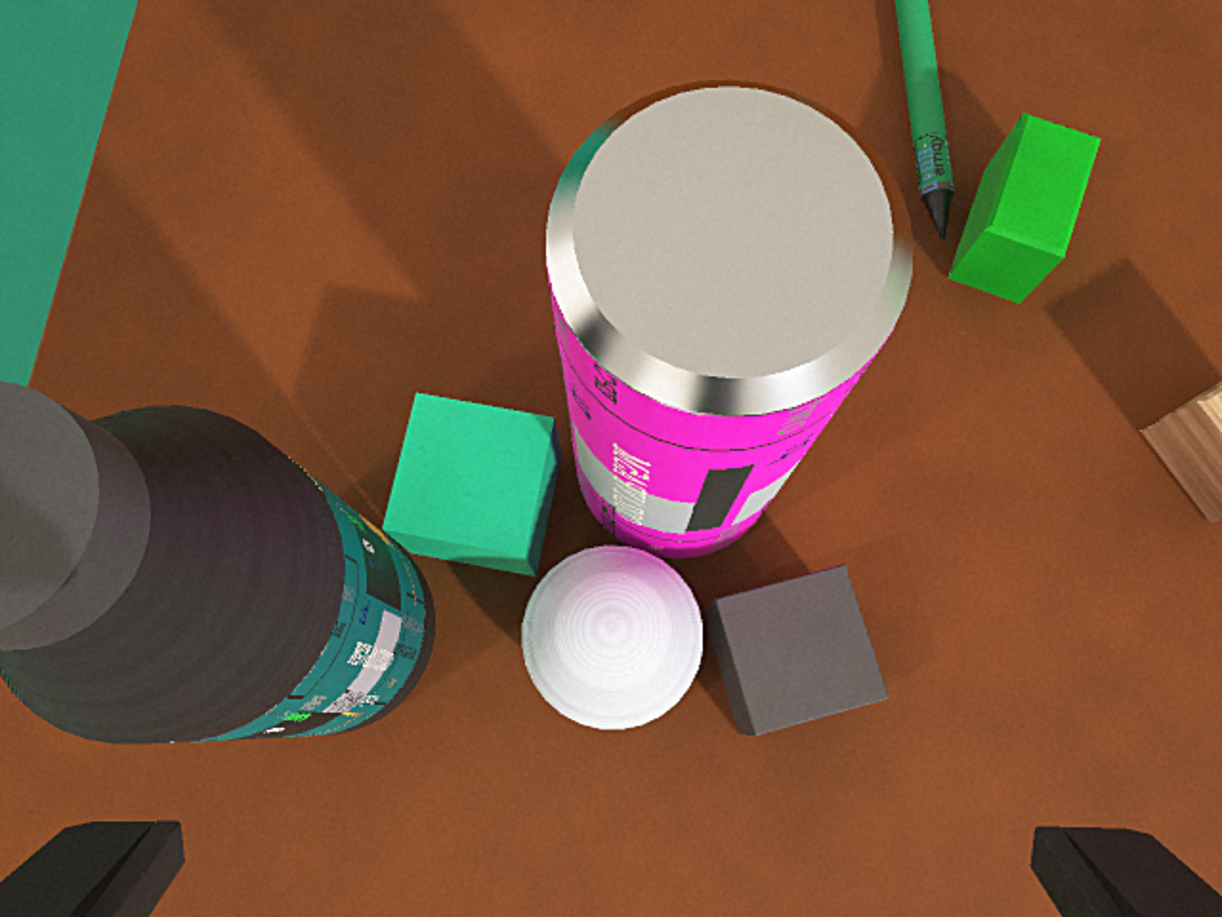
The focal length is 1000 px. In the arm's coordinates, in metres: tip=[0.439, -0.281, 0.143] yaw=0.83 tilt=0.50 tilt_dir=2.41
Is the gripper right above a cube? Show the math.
Cube: at (795, 652)
Where the gripper would land: (611, 761)
Offset right in the image ≈ 0.041 m
Offset up in the image ≈ 0.024 m
Image right, in the arm's axes = (cos(yaw), sin(yaw)) = (cos(0.83), sin(0.83)) = (0.675, 0.738)
Image up, in the arm's axes = (-sin(yaw), cos(yaw)) = (-0.738, 0.675)
Move = offset right × image right + offset up × image up = 0.041 × (0.675, 0.738) + 0.024 × (-0.738, 0.675) = (0.010, 0.046) m
New position = tip + move = (0.439, -0.281) + (0.010, 0.046) = (0.449, -0.235) m
Length of the move = √(0.010² + 0.046²) = 0.047 m
Lined up (within 0.02 m)? 0.047 ≥ 0.02, so no
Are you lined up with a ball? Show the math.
Ball: at (611, 637)
Where the gripper would land: (611, 761)
Offset right in the image ≈ 0.000 m
Offset up in the image ≈ 0.027 m
Image right, in the arm's axes = (cos(yaw), sin(yaw)) = (cos(0.83), sin(0.83)) = (0.675, 0.738)
Image up, in the arm's axes = (-sin(yaw), cos(yaw)) = (-0.738, 0.675)
Move = offset right × image right + offset up × image up = 0.000 × (0.675, 0.738) + 0.027 × (-0.738, 0.675) = (-0.020, 0.018) m
New position = tip + move = (0.439, -0.281) + (-0.020, 0.018) = (0.419, -0.263) m
Length of the move = √((-0.020)² + 0.018²) = 0.027 m
Lined up (within 0.02 m)? 0.027 ≥ 0.02, so no
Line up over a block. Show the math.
Block: at (474, 484)
Where the gripper would land: (611, 761)
Offset right in the image ≈ -0.032 m
Offset up in the image ≈ 0.063 m
Image right, in the arm's axes = (cos(yaw), sin(yaw)) = (cos(0.83), sin(0.83)) = (0.675, 0.738)
Image up, in the arm's axes = (-sin(yaw), cos(yaw)) = (-0.738, 0.675)
Move = offset right × image right + offset up × image up = -0.032 × (0.675, 0.738) + 0.063 × (-0.738, 0.675) = (-0.068, 0.019) m
New position = tip + move = (0.439, -0.281) + (-0.068, 0.019) = (0.371, -0.262) m
Length of the move = √((-0.068)² + 0.019²) = 0.071 m
Lined up already (within 0.02 m)? 0.071 ≥ 0.02, so no
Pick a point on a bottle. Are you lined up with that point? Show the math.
Bottle: at (191, 581)
Where the gripper would land: (611, 761)
Offset right in the image ≈ -0.056 m
Offset up in the image ≈ 0.027 m
Image right, in the arm's axes = (cos(yaw), sin(yaw)) = (cos(0.83), sin(0.83)) = (0.675, 0.738)
Image up, in the arm's axes = (-sin(yaw), cos(yaw)) = (-0.738, 0.675)
Move = offset right × image right + offset up × image up = -0.056 × (0.675, 0.738) + 0.027 × (-0.738, 0.675) = (-0.058, -0.023) m
New position = tip + move = (0.439, -0.281) + (-0.058, -0.023) = (0.381, -0.304) m
Length of the move = √((-0.058)² + (-0.023)²) = 0.062 m
Lined up (within 0.02 m)? 0.062 ≥ 0.02, so no
